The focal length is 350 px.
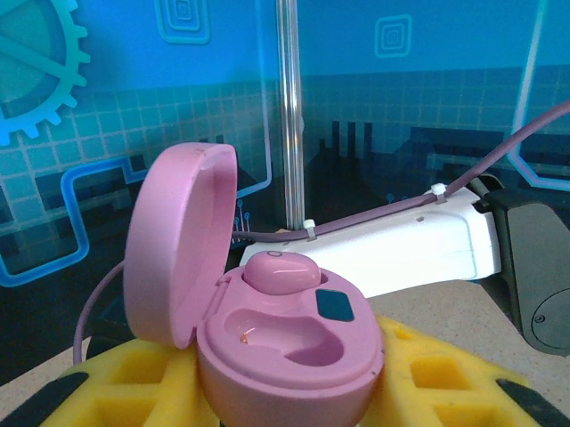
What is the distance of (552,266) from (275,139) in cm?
74.0

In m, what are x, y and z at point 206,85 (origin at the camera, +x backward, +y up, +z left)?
(-0.701, 0.258, 0.160)

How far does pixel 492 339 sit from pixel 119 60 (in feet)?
2.475

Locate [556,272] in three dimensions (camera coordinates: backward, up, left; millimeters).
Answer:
(-211, -37, -167)

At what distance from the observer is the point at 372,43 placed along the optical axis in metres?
0.722

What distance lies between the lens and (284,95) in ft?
2.832

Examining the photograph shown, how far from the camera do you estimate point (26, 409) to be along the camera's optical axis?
0.052m

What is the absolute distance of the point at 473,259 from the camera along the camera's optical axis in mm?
228

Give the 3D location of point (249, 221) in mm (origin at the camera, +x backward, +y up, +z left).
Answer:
(-878, -21, 89)

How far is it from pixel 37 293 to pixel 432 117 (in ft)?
2.527

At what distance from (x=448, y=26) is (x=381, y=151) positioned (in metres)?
0.270

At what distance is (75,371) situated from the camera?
0.060 m

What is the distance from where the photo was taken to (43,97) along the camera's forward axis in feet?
1.619

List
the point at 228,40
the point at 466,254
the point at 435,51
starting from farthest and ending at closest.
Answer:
the point at 228,40
the point at 435,51
the point at 466,254

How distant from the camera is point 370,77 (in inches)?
29.44

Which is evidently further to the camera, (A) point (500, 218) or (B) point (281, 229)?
(B) point (281, 229)

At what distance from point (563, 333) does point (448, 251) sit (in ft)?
0.302

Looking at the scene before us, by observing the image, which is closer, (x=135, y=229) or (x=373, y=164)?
(x=135, y=229)

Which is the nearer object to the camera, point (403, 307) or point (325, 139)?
point (403, 307)

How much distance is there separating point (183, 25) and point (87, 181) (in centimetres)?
33.4

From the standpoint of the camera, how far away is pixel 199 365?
66 mm

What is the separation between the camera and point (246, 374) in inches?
2.27

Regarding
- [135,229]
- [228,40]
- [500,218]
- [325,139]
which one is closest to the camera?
[135,229]
